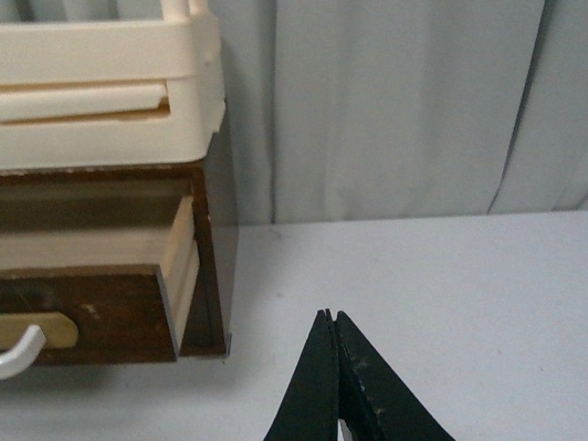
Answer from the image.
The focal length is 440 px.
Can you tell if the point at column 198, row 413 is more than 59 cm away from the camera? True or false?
False.
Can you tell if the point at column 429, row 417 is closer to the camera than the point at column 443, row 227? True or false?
True.
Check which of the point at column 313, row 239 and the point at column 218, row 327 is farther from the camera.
point at column 313, row 239
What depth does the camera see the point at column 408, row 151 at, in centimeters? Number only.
61.8
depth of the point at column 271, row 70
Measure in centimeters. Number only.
54.4
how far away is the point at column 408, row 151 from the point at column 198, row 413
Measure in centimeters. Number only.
43.0
